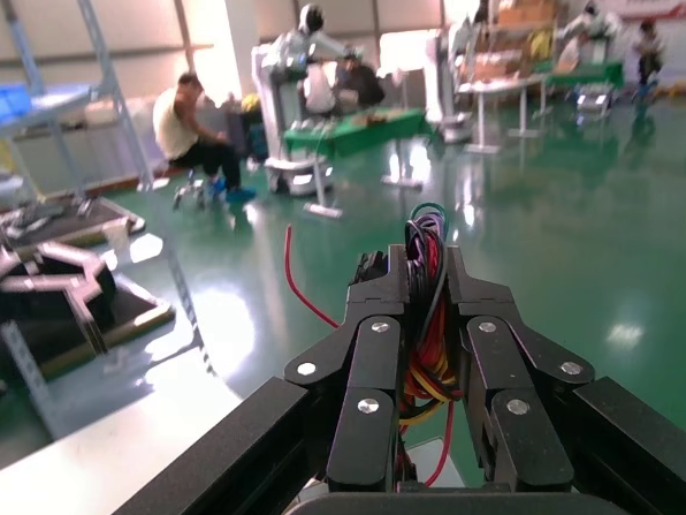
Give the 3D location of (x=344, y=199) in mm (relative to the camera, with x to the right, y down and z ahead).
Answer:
(27, -521, 4582)

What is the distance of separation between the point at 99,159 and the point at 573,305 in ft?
17.235

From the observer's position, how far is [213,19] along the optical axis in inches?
225.01

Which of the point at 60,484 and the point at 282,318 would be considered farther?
the point at 282,318

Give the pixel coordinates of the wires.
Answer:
[427,318]

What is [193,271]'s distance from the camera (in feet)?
11.659

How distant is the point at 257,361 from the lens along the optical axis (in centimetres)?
239.8

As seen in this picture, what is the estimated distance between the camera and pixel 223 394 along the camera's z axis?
1049mm

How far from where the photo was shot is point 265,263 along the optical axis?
3.485 m

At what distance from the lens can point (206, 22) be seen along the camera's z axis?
569.6 cm

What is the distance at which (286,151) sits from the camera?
483.8 centimetres

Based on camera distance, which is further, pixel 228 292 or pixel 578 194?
pixel 578 194

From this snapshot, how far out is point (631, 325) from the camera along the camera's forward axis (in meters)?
2.225

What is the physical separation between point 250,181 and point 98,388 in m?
4.216

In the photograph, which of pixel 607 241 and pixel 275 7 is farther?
pixel 275 7

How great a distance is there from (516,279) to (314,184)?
97.62 inches

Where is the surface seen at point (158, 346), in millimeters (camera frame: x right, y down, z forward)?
(-642, 312, 1832)

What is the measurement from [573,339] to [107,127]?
5373mm
